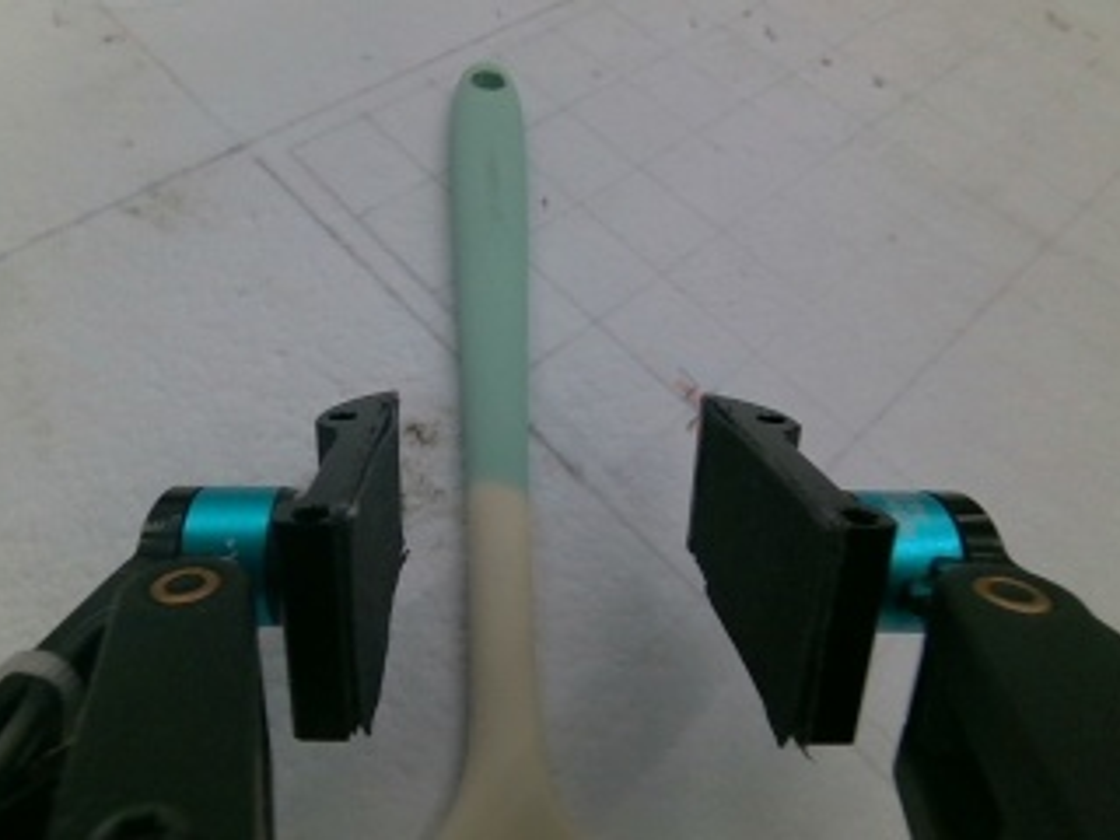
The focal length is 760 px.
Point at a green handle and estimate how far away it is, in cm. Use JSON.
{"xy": [488, 155], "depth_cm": 16.1}
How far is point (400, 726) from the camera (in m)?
0.106
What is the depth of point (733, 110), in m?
0.183
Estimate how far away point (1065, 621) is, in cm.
6.2
